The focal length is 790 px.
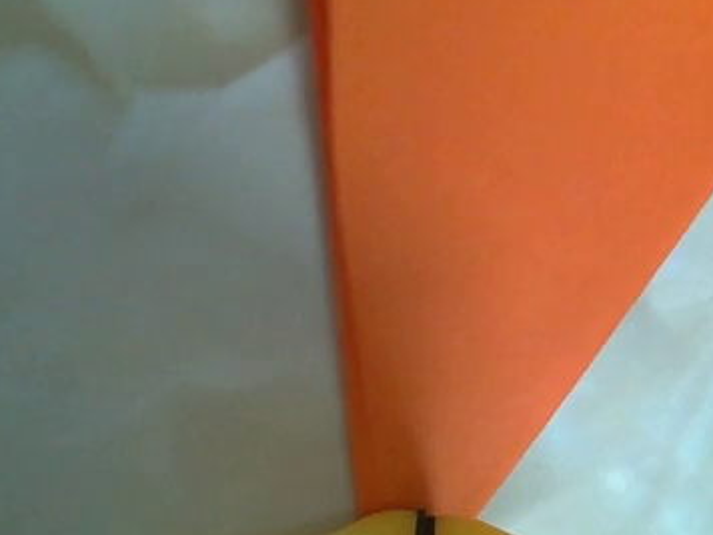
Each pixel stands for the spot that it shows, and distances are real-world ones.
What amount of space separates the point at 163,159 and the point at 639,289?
2.33 inches

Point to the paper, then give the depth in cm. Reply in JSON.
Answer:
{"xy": [533, 125], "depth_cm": 8.1}

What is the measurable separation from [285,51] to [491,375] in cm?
4.3

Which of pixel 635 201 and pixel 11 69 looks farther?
pixel 635 201

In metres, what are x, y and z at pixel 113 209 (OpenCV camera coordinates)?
(-0.021, -0.005, 0.069)

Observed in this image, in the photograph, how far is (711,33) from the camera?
8.6 centimetres

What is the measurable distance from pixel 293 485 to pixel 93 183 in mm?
38

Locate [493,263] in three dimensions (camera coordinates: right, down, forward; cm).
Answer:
(1.5, 0.0, 8.5)

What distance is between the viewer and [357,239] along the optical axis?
78 millimetres

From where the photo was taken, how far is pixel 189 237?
0.237ft

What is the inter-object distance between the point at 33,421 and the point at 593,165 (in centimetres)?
6.2

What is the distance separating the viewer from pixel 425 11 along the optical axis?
0.07 meters

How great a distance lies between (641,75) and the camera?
0.08 metres

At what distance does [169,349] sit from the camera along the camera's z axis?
0.246 ft

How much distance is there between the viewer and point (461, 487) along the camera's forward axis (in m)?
0.09

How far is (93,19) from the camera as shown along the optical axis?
6.4 cm

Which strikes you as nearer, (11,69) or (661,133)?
(11,69)
